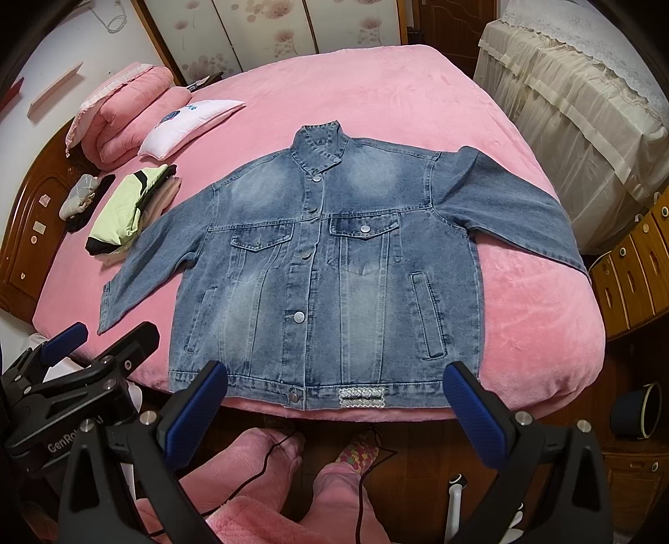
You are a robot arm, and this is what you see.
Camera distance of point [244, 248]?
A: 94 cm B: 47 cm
B: 47 cm
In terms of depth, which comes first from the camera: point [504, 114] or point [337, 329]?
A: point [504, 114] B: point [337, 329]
B: point [337, 329]
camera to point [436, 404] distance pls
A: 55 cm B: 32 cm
B: 32 cm
